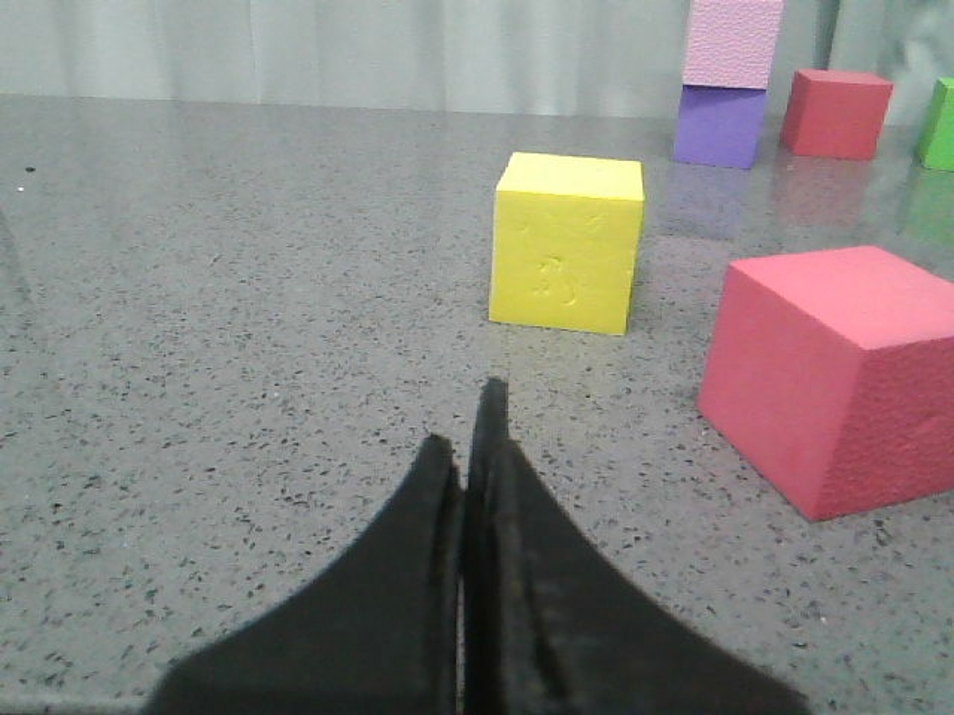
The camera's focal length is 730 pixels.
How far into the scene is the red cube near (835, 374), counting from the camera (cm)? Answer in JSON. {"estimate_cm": 20.2}
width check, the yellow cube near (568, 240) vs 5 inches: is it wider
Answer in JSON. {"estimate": false}
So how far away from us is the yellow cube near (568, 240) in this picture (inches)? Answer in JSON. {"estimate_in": 11.9}
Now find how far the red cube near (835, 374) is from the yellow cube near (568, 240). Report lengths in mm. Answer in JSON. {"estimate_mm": 127}
